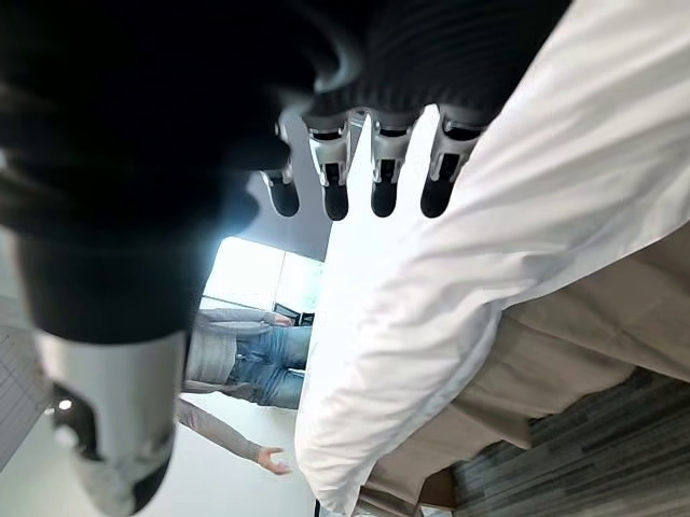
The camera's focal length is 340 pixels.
Could you check if pixel [416, 298] is closer to the camera than 80cm? Yes or no?
=> yes
What is the Euclidean distance between pixel [552, 134] and pixel [543, 471]? Reply in plain English.
=> Around 87.0cm.
closest to cam between pixel [561, 461] and pixel [199, 298]? Reply in plain English.
=> Pixel [199, 298].
I'd like to know the distance between pixel [353, 455] and pixel [346, 73]. Reply in plain English.
=> I get 73.5cm.
